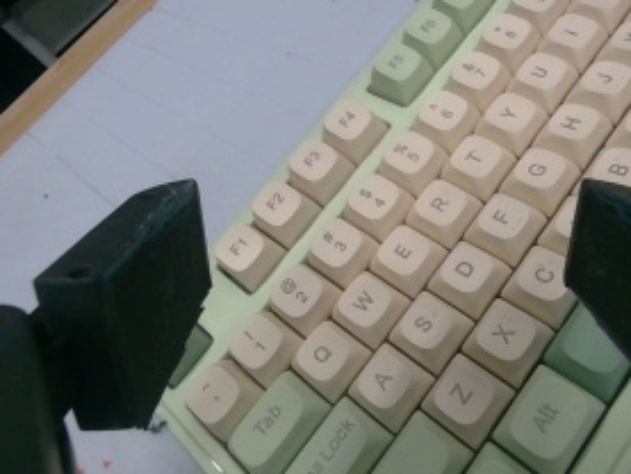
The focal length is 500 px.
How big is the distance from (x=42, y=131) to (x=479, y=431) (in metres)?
0.331

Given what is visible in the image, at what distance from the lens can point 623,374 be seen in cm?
11.1

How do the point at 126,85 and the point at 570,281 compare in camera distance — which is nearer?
the point at 570,281

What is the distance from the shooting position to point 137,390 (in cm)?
7.8

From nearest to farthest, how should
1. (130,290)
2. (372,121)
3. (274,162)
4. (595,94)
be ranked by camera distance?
(130,290), (595,94), (372,121), (274,162)

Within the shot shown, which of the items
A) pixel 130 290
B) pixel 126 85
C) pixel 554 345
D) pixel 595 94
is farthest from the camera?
pixel 126 85

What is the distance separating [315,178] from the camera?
0.166 m

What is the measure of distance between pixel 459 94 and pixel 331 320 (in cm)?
8.6

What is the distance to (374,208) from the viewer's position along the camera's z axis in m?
0.153

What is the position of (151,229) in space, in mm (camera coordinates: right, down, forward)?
(-27, -1, 86)

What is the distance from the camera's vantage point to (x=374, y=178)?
0.516ft

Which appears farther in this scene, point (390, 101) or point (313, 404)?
point (390, 101)

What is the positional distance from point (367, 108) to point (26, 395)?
0.453 ft

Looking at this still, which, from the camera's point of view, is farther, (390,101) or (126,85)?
(126,85)

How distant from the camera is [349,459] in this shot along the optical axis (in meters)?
0.124

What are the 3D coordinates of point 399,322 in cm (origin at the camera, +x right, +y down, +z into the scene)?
(2.4, 2.4, 13.7)

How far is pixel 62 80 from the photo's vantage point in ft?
1.276

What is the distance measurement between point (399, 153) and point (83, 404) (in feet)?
0.375

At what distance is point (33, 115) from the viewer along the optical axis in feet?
1.256

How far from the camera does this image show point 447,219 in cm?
14.4

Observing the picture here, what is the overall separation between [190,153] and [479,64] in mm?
157

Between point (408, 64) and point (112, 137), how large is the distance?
0.197 m

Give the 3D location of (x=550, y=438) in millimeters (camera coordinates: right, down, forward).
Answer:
(54, 46, 108)
